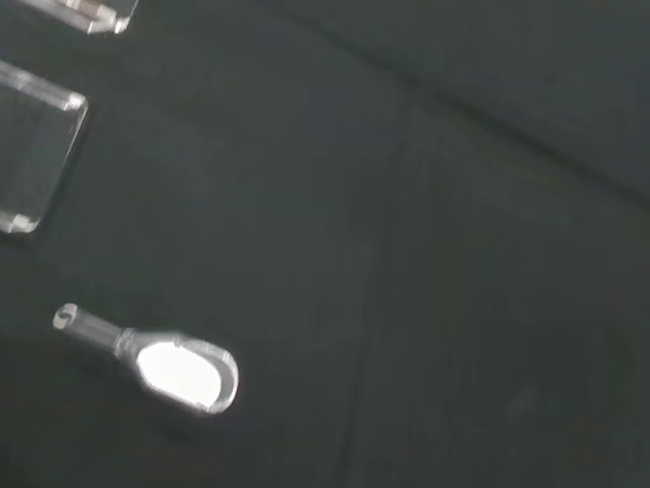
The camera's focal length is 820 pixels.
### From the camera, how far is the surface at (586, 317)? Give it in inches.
25.4

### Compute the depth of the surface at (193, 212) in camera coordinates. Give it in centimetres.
51.4

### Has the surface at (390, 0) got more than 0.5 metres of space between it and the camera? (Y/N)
Y.

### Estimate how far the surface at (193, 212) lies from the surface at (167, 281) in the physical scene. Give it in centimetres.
5.0

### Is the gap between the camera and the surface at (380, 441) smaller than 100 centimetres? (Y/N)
Y.

